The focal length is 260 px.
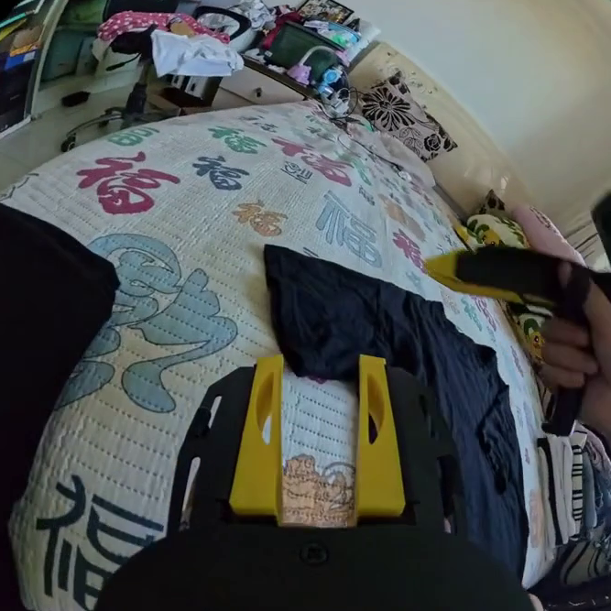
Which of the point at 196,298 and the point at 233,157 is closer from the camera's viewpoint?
the point at 196,298

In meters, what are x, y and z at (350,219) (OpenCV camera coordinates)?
(0.088, -0.176, 0.508)

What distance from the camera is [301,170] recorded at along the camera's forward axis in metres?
0.508

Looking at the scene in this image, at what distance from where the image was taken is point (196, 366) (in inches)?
7.58

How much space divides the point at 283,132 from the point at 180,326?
673 millimetres

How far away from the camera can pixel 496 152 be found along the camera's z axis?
4.845 ft

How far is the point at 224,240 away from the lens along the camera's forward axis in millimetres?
291

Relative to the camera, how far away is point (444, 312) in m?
0.503

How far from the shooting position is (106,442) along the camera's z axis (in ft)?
0.413

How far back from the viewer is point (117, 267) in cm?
20.8

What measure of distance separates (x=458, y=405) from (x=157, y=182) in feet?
1.850

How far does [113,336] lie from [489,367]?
695 mm

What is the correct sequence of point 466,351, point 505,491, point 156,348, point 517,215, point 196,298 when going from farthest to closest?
point 517,215
point 466,351
point 505,491
point 196,298
point 156,348

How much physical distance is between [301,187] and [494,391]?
2.002 ft

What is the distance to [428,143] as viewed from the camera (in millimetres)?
1447

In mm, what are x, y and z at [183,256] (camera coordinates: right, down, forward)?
(-125, -53, 252)

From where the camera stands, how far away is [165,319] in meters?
0.204

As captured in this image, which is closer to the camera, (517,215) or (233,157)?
(233,157)

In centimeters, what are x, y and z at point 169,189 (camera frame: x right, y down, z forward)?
(-17.7, -15.7, 29.8)

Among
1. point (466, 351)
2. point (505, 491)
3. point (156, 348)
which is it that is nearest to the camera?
point (156, 348)

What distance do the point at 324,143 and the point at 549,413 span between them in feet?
4.951

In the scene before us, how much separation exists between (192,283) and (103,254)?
0.321 feet

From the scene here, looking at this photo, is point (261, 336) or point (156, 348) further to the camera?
point (261, 336)
